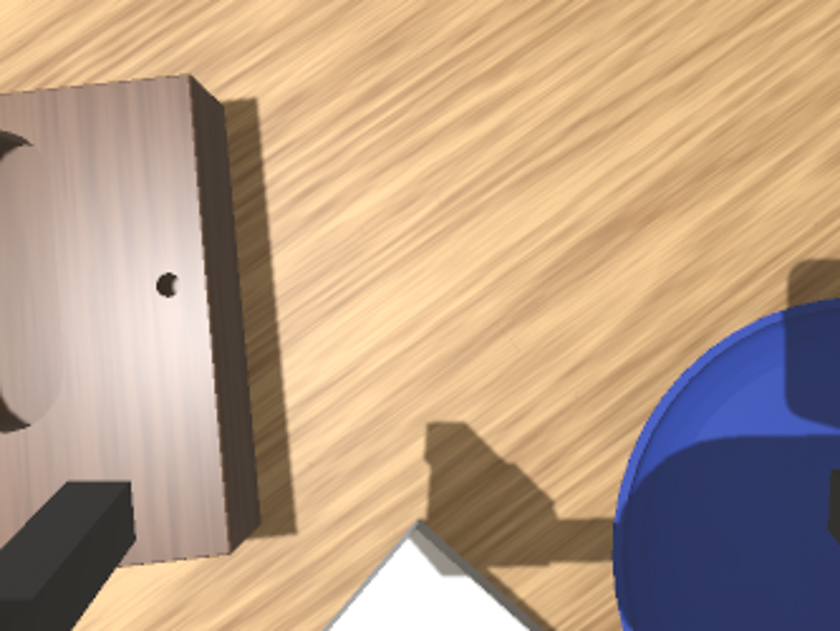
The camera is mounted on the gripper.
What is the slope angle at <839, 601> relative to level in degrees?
0
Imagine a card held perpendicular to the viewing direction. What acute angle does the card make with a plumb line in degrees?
88
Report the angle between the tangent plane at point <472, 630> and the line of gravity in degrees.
90
